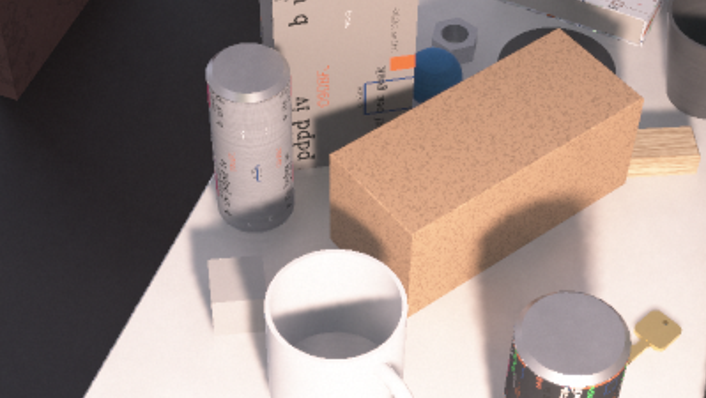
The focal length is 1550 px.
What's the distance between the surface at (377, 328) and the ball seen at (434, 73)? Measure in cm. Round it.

around 22 centimetres

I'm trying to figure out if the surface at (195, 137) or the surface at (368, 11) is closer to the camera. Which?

the surface at (368, 11)

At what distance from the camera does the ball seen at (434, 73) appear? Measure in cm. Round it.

around 111 centimetres

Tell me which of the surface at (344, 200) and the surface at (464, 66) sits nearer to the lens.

the surface at (344, 200)

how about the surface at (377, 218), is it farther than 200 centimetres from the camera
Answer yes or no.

no

